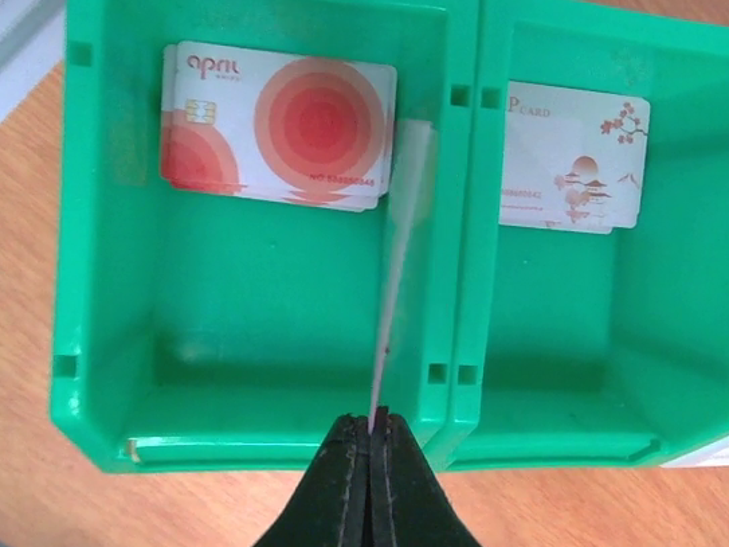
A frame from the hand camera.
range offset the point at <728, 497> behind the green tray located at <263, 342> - 0.054 metres
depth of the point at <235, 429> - 0.201 metres
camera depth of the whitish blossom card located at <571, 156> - 0.234 metres
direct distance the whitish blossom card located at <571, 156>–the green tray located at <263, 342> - 0.162 metres
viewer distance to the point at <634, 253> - 0.249 metres
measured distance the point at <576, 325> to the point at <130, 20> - 0.231 metres
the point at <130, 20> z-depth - 0.165 metres
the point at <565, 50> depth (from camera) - 0.187 metres
